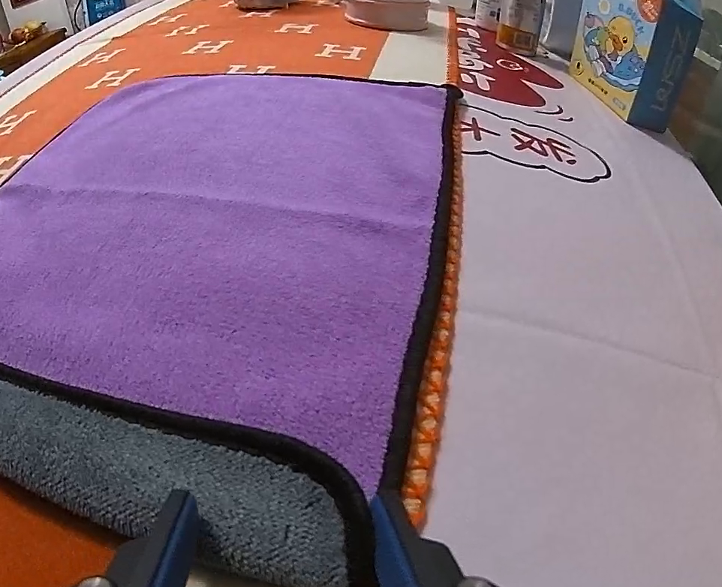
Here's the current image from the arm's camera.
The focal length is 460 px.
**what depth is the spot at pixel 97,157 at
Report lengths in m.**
0.260

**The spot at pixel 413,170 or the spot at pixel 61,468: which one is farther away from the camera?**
spot at pixel 413,170

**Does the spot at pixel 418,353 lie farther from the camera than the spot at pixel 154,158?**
No.

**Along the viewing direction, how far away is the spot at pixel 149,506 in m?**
0.111

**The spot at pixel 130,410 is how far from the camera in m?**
0.131

